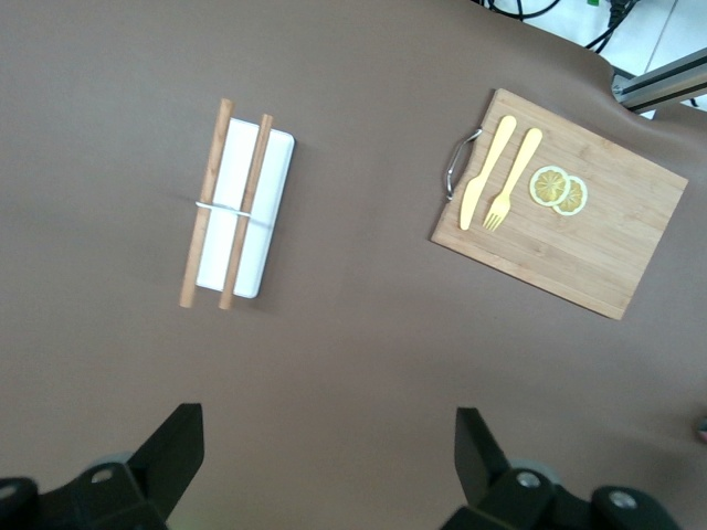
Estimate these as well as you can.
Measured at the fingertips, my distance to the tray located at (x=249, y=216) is 0.395 m.
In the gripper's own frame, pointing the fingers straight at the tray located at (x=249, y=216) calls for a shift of 0.121 m to the left and 0.095 m up.
